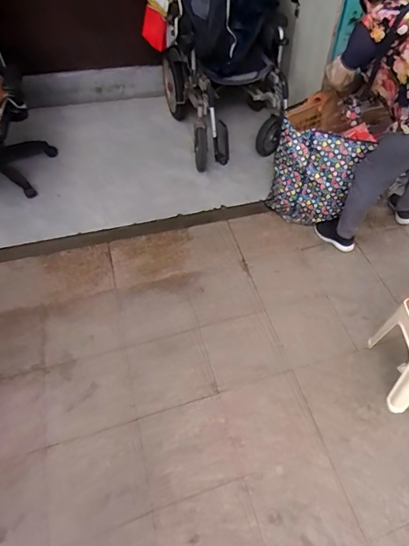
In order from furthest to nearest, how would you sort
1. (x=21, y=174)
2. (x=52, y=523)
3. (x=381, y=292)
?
(x=21, y=174), (x=381, y=292), (x=52, y=523)

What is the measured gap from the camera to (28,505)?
1.399 metres

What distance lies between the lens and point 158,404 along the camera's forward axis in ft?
5.197

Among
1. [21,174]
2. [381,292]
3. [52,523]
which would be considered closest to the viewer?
[52,523]

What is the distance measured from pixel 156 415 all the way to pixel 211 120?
1.520 metres

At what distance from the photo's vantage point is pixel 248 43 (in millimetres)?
2227

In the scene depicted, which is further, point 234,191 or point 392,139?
point 234,191

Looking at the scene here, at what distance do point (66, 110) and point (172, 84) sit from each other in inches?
26.54

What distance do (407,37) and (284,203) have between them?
96.5 centimetres

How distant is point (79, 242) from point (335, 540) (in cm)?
160.3

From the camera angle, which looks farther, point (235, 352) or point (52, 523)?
point (235, 352)

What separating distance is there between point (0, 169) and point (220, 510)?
1.885 meters

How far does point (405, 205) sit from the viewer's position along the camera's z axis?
2.043 m

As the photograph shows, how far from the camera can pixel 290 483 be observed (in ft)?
4.649

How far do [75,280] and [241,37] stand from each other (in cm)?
160.7

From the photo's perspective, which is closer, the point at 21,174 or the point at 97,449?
the point at 97,449

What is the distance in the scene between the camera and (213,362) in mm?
1685

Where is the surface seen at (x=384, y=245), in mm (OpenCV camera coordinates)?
(951, -146, 2044)

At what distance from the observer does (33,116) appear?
253.2 centimetres

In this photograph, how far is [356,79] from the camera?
168.4 centimetres

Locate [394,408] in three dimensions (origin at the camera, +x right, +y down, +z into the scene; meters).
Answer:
(0.724, 0.508, 1.493)

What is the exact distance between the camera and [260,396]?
1599 mm

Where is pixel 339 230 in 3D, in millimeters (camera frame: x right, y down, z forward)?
(689, -215, 1986)
